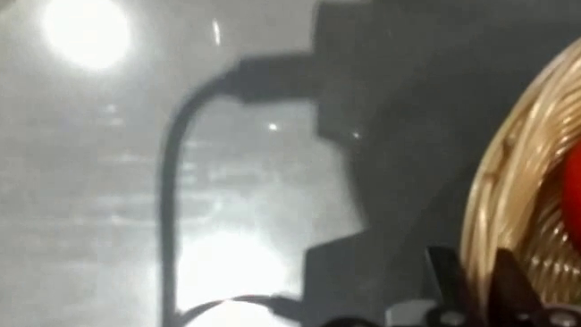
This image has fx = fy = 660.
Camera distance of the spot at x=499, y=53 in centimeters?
22.4 centimeters.
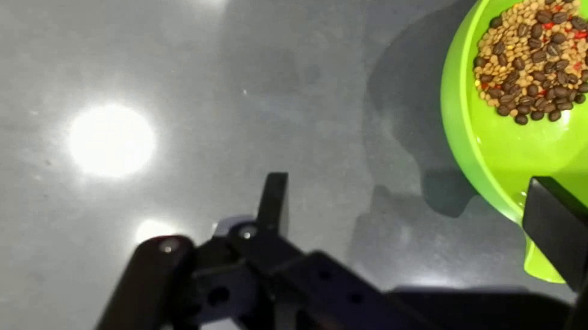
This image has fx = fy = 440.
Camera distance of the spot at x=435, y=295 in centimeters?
9.6 centimeters.
